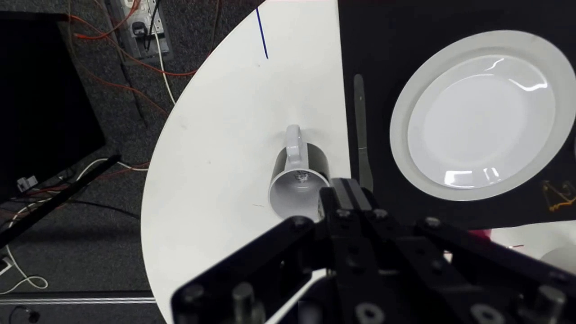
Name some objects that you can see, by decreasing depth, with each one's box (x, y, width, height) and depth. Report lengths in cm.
- power outlet strip: [99, 0, 74, 65], 119.0 cm
- black monitor: [0, 12, 105, 190], 108.7 cm
- white plate: [390, 31, 186, 170], 45.6 cm
- black placemat: [339, 0, 237, 229], 43.6 cm
- white mug: [268, 125, 61, 96], 39.6 cm

